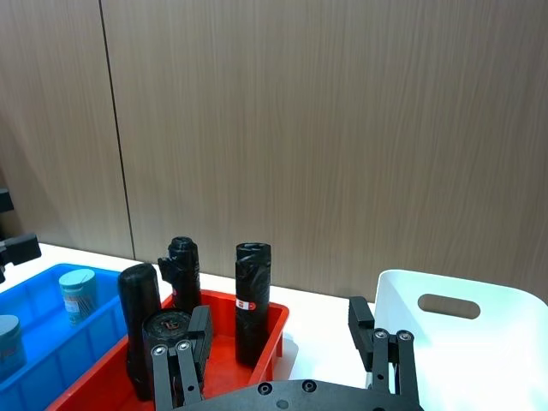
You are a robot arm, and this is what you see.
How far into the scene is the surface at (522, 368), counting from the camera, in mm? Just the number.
427
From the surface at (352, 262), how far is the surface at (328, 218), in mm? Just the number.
91
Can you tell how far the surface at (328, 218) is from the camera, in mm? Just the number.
588
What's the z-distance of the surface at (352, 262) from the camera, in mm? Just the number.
599
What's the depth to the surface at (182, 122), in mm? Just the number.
617
